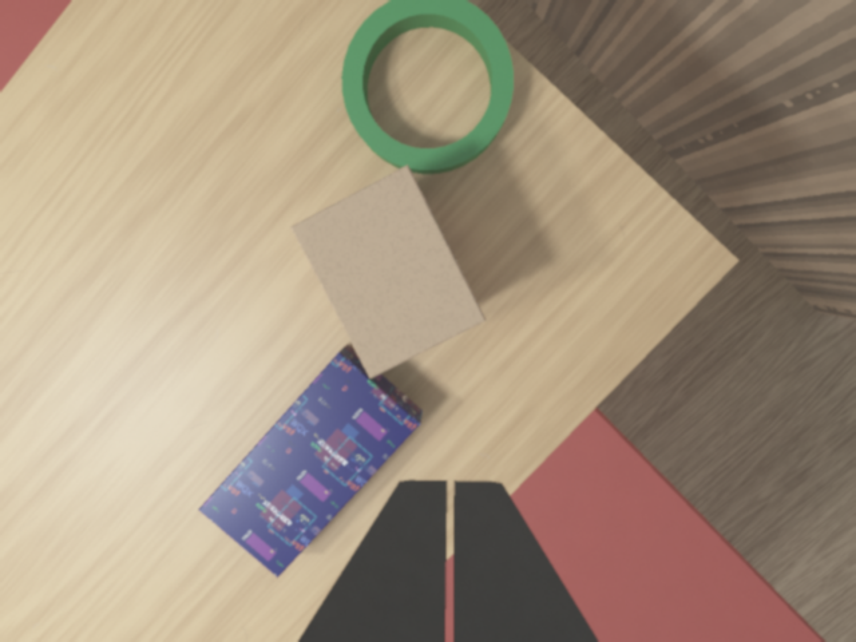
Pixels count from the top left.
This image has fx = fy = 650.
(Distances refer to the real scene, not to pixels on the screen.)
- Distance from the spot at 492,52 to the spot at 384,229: 133 mm
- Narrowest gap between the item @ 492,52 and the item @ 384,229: 5 mm
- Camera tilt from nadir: 7 deg
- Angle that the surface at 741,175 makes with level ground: 90 deg
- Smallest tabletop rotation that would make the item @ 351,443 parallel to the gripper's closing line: 48 deg
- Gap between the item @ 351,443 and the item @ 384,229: 13 mm
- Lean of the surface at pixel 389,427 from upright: 90 deg
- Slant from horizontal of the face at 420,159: 0 deg
